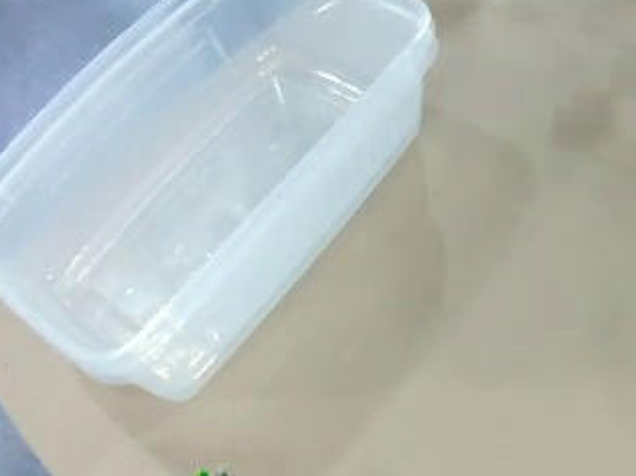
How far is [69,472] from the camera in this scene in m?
0.49

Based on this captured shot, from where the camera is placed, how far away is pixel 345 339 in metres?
0.50

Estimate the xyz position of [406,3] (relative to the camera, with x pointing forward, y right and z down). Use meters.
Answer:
(0.497, 0.058, -0.165)

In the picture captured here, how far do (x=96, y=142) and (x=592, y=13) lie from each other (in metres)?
0.44

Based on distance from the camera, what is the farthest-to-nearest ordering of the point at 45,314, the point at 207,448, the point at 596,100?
the point at 596,100 → the point at 207,448 → the point at 45,314

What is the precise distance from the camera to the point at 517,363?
18.11 inches

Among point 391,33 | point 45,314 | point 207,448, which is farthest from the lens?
point 391,33

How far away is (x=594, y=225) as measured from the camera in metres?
0.50

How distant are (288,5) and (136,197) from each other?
0.640ft

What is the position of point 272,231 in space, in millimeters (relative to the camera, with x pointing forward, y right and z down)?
(431, -27, -4)

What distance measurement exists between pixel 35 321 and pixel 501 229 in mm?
320

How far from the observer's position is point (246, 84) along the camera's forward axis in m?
0.62

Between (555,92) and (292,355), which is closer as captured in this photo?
(292,355)

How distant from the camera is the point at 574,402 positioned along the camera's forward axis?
0.44 m

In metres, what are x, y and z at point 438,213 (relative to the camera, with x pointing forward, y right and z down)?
(0.532, 0.087, -0.018)

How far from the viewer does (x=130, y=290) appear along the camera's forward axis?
541mm

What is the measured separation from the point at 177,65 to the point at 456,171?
23.9 centimetres

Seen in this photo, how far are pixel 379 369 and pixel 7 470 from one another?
4.395 feet

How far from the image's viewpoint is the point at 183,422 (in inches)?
19.22

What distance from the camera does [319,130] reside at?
586 millimetres

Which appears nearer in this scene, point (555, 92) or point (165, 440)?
point (165, 440)

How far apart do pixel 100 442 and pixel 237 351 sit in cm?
11.9
